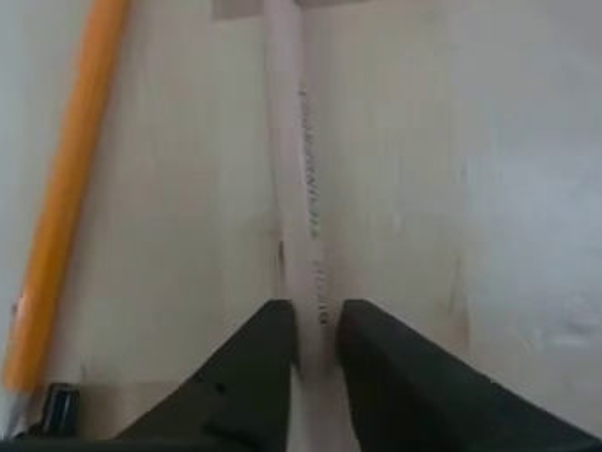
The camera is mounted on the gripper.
If a robot misplaced the pale pencil near (x=296, y=132) onto the orange pencil near (x=80, y=132)'s location, which direction in the image fixes it, left or right?
1) left 2) right
2)

From the camera's view, a person staring at the orange pencil near (x=80, y=132) hears 'look at the pale pencil near (x=296, y=132)'. Which way do they turn, right or left?
1) left 2) right
2)

